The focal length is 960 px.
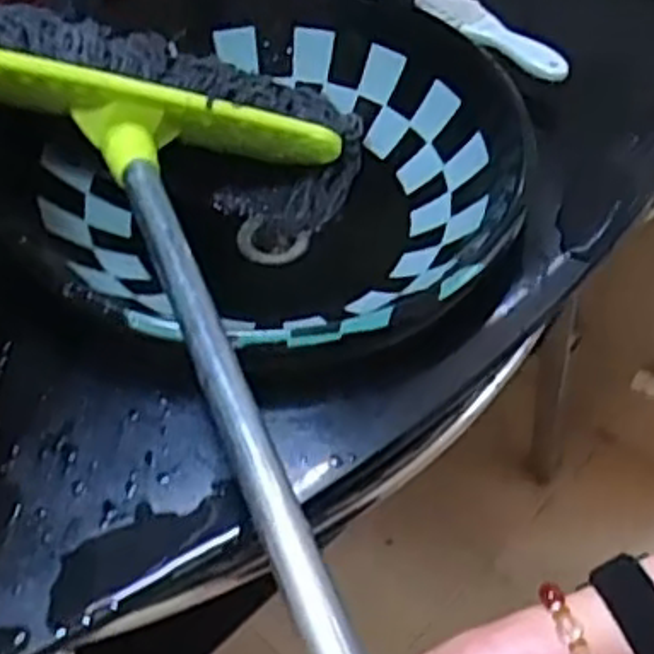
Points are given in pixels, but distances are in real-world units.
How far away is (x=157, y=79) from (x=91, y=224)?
131 mm

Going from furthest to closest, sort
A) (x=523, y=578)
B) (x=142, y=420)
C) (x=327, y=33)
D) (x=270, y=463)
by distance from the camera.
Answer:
(x=523, y=578) → (x=327, y=33) → (x=142, y=420) → (x=270, y=463)

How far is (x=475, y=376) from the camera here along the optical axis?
0.646m

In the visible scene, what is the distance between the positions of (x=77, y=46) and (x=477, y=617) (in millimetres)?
808

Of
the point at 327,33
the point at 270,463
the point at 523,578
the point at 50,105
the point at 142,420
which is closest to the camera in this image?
the point at 270,463

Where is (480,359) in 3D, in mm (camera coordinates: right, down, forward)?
(105, 22, 648)

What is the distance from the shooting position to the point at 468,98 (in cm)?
78.4

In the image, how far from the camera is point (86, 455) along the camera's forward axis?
60.7 cm

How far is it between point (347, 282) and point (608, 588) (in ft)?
1.576

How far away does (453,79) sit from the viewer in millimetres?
799

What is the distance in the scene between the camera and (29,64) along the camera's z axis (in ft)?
2.097

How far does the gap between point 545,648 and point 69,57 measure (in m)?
0.492

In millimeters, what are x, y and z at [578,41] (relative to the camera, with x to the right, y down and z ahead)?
(244, -278, 907)

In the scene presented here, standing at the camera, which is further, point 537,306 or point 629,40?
point 629,40

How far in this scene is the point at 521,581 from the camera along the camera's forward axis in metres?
1.223

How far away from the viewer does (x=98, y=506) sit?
1.922ft

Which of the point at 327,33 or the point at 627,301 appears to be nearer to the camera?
the point at 327,33

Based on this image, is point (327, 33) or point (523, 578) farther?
point (523, 578)

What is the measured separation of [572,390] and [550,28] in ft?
1.984

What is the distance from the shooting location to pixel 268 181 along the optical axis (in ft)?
2.708

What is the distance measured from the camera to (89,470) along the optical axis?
0.602 metres

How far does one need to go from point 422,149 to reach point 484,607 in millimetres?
623

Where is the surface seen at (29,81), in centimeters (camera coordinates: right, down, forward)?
(-19.6, -16.3, 65.2)
